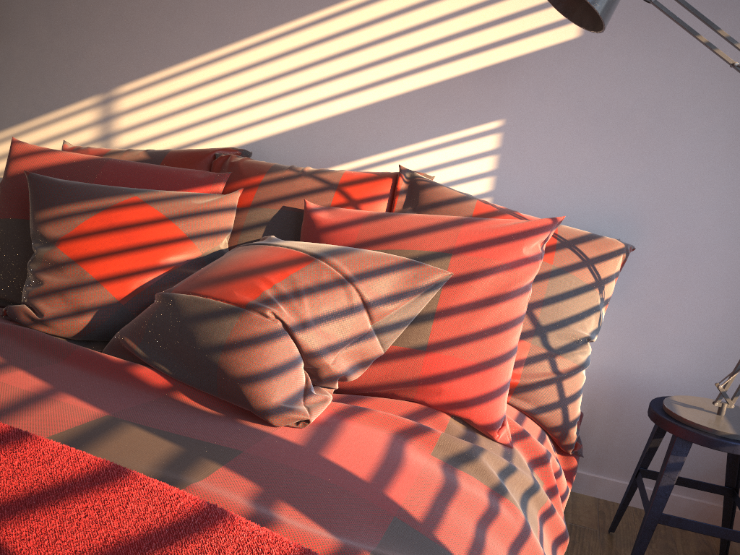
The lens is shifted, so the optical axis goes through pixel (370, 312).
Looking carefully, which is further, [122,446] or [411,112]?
[411,112]

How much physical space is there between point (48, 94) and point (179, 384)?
6.27 ft

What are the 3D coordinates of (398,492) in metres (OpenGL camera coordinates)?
(0.05, -0.31, -1.09)

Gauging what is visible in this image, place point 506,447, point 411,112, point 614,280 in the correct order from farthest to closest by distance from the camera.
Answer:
point 411,112 → point 614,280 → point 506,447

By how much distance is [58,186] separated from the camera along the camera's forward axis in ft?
5.98

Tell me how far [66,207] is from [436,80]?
4.04 ft

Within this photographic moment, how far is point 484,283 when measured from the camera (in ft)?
5.08

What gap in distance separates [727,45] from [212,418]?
5.90ft

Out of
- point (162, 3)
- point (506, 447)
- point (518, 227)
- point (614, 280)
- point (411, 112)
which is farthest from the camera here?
point (162, 3)

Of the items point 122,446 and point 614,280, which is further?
point 614,280

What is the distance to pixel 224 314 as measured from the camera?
4.36ft

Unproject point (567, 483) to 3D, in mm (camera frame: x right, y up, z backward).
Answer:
(529, -456, -1713)

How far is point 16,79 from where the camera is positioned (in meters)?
2.68

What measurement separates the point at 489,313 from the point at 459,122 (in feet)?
2.98

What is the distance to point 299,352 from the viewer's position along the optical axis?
4.46 ft

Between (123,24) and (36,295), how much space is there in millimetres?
1365

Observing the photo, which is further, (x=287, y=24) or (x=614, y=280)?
(x=287, y=24)

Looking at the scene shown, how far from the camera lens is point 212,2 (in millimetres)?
2354

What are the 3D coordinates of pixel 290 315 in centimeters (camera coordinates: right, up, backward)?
(-17, -1, -134)

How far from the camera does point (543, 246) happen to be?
168cm

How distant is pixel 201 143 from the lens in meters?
2.47

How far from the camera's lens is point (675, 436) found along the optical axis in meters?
1.63

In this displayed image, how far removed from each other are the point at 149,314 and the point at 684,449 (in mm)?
1358
